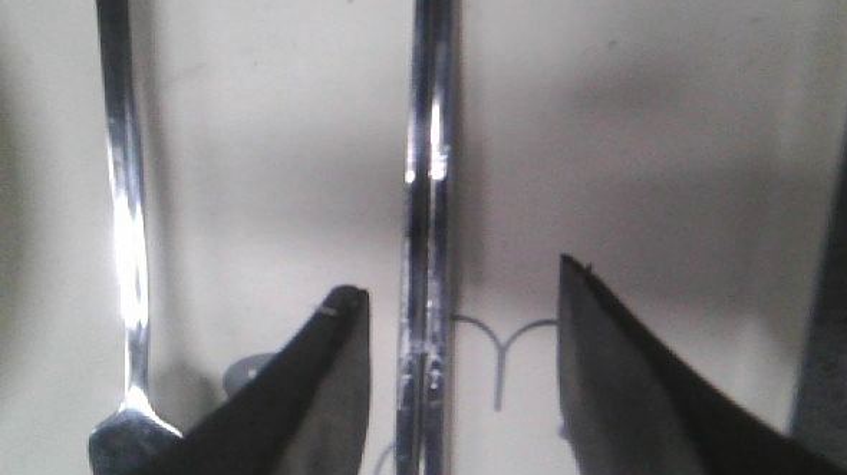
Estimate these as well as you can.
I need to line up with the chopsticks @ column 432, row 174. How far sideways? Tell me briefly. Around 0.008 m left.
After going 0.095 m forward, am I still short of the chopsticks @ column 432, row 174? No
How should I move — left/right, up/down — so the gripper aims at the fork handle @ column 119, row 131? Tell me briefly. It needs 0.078 m left and 0.017 m up.
What advance is still needed to bring the fingertips level with the fork handle @ column 119, row 131? Tell me briefly. Approx. 0.051 m.
